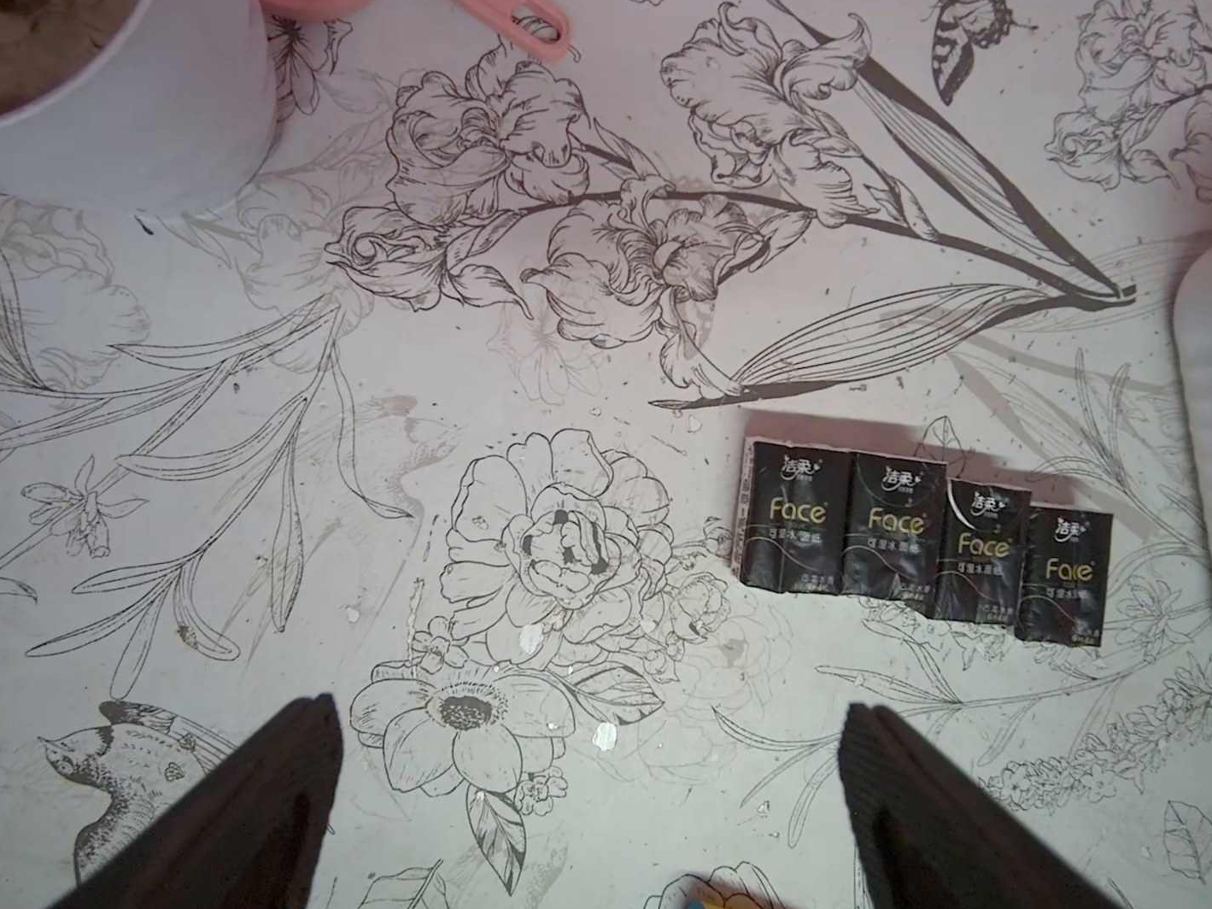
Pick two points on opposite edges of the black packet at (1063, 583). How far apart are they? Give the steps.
True size ~ 6.0 cm
Edges: (1057, 642), (1071, 510)
Size in the image = sqrt((1071 - 1057)**2 + (642 - 510)**2) = 133 px
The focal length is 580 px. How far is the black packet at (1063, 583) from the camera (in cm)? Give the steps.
Distance = focal length * true size / size in the image = 580 * 6.0 / 133 = 26.2 cm
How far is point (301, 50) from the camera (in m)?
0.250
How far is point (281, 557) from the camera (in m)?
0.248
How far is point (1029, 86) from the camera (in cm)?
29.6
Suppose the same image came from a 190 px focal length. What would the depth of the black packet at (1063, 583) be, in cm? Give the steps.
Distance = focal length * true size / size in the image = 190 * 6.0 / 133 = 8.6 cm
